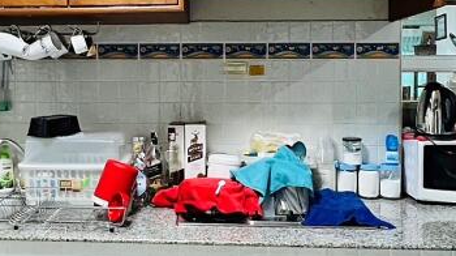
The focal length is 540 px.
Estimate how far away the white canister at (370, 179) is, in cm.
220.5
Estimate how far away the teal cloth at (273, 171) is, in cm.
202.5
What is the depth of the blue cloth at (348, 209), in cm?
185.8
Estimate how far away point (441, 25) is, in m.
2.35
